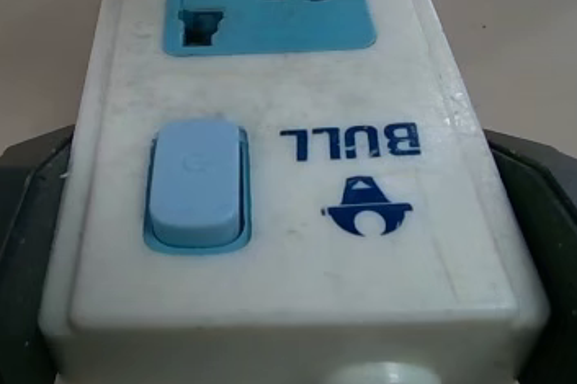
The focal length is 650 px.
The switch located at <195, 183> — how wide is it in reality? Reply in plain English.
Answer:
Around 12 mm, I'd say.
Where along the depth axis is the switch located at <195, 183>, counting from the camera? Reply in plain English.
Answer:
76 mm or so.
